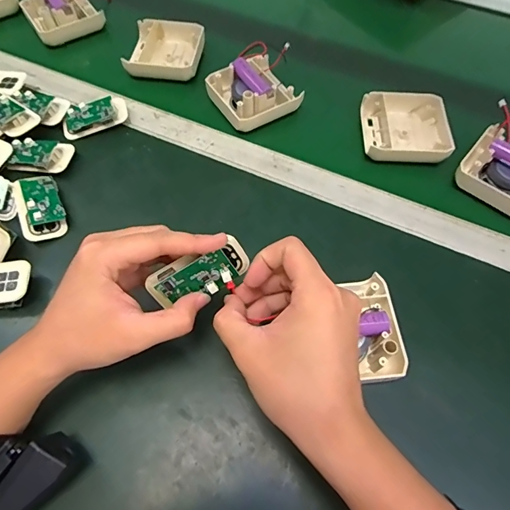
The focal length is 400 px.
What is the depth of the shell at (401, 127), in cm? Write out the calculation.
Edge pixels: (361, 128), (450, 128)
Physical size: about 10.4 cm
Apparent size = 450 - 361 = 89 px
Depth = focal length * physical size / apparent size = 400 * 10.4 / 89 = 46.7 cm
